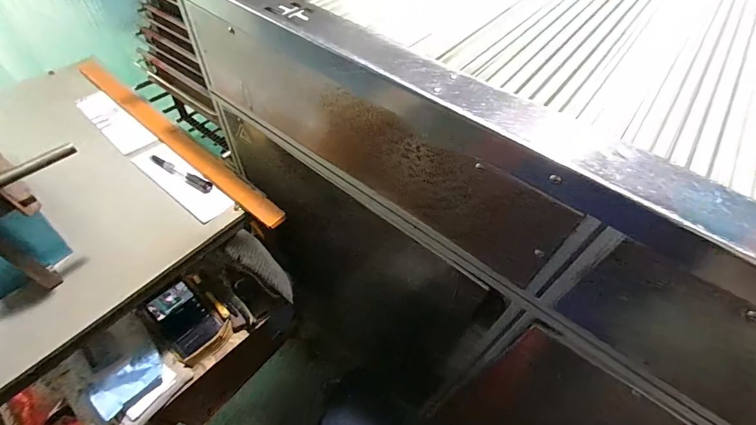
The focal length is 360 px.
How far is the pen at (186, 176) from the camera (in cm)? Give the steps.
Edge pixels: (149, 158), (211, 189)
True size across the line of sight ≈ 11.3 cm
Size in the image = √((211 - 149)² + (189 - 158)²) = 69 px
Depth = focal length · true size / size in the image = 360 · 11.3 / 69 = 59.0 cm
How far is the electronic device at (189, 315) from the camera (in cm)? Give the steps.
Edge pixels: (162, 292), (203, 347)
True size across the line of sight ≈ 12.2 cm
Size in the image = √((203 - 162)² + (347 - 292)²) = 69 px
Depth = focal length · true size / size in the image = 360 · 12.2 / 69 = 63.7 cm
